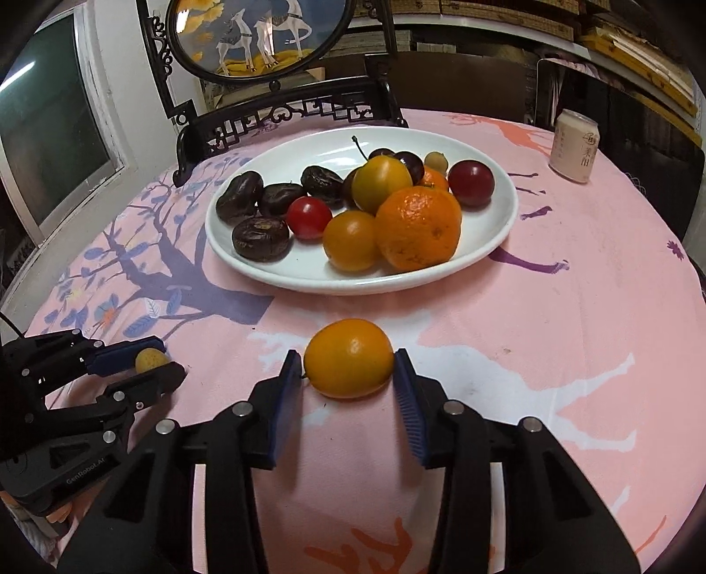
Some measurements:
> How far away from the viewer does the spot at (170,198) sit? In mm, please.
Roughly 340 millimetres
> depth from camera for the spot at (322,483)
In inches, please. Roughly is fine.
Roughly 4 inches
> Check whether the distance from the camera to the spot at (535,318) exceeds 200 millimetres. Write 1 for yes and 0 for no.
0
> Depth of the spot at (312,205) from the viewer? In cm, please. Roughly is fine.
Roughly 18 centimetres
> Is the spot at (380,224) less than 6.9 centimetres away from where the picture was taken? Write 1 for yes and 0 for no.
0
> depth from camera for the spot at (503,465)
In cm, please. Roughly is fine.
Roughly 6 centimetres
